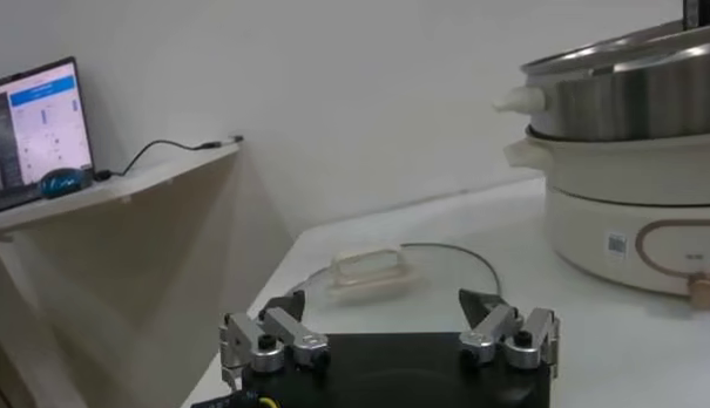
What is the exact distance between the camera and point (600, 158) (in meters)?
0.328

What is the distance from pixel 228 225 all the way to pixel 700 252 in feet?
2.594

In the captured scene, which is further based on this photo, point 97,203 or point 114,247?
point 114,247

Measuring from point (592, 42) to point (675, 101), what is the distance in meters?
0.463

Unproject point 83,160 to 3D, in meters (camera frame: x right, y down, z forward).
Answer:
(-0.540, -0.087, 0.773)

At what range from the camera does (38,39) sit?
78.6cm

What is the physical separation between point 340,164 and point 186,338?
614 millimetres

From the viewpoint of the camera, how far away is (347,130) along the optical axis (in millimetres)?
757

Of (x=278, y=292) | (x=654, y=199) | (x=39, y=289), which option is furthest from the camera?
(x=39, y=289)

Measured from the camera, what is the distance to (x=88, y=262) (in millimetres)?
947

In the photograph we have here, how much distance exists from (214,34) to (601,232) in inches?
28.24

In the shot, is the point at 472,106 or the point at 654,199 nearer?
the point at 654,199

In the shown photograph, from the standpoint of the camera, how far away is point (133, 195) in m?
0.495

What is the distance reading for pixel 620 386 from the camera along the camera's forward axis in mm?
268

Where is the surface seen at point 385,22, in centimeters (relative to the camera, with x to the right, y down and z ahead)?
(5.5, -32.2, 68.5)

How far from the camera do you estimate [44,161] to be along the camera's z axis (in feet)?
2.585

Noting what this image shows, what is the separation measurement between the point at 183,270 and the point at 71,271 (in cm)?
30.8

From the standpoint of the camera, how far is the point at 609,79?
29.8cm

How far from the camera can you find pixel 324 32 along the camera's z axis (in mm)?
705

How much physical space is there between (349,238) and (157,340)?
650mm

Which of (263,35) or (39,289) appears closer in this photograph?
(263,35)

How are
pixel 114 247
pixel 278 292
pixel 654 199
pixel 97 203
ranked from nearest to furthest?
pixel 654 199
pixel 97 203
pixel 278 292
pixel 114 247

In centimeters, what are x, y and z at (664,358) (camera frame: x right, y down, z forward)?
(23.0, 11.5, 27.8)
